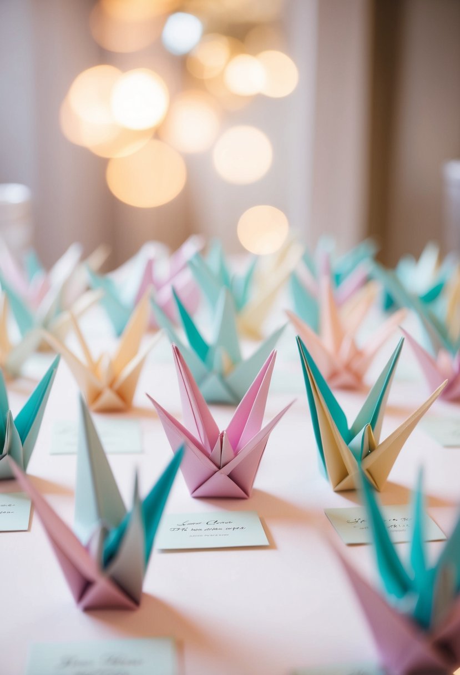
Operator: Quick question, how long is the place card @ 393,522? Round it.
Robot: About 7 cm, I think.
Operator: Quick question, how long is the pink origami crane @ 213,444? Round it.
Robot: About 10 cm, I think.
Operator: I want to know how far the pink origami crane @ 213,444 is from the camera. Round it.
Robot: The camera is 64 cm from the pink origami crane @ 213,444.
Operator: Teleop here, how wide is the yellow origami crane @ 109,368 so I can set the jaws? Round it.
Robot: Around 10 cm, I'd say.
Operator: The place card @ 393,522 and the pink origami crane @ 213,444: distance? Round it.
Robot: Straight line: 12 cm.
